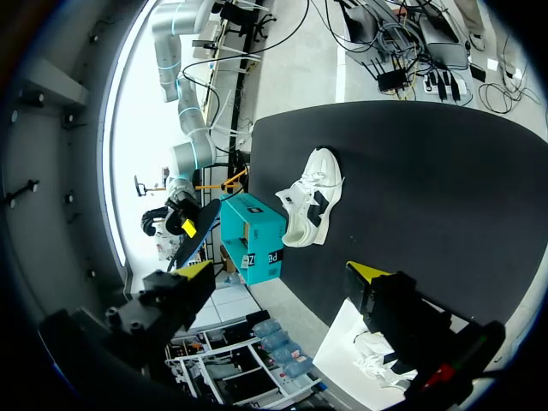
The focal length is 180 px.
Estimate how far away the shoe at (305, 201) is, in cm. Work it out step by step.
Actual size ≈ 27.9 cm
Edges: (289, 246), (325, 148)
Size in pixels = √((325 − 289)² + (246 − 148)²) = 104 px
Distance = focal length × actual size / size in pixels = 180 × 27.9 / 104 = 48.3 cm
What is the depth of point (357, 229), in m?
0.425
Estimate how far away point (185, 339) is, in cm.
210.2
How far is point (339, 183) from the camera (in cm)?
44.7
